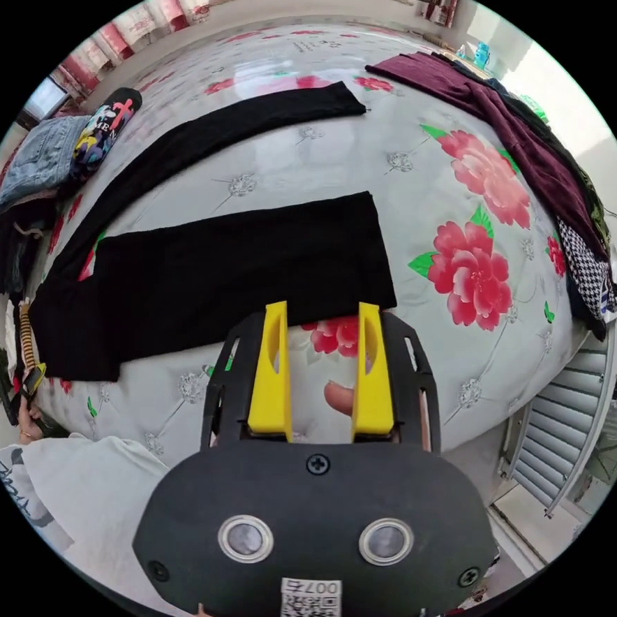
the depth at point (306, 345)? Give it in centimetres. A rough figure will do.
22 centimetres

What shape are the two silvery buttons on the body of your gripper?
They are round.

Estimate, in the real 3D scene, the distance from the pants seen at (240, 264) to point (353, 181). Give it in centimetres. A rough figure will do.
18 centimetres

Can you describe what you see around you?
My gripper, with its yellow jaws, is held over a bed with a pale, shiny cover patterned with pink and red flowers. A black pair of pants is spread out in front of me, with other clothes piled to the left and right. There are curtains in the background, and part of a person in a white top is visible at the lower left.

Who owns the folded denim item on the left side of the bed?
I can't tell from the photo who owns it.

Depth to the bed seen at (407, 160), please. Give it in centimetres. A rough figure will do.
23 centimetres

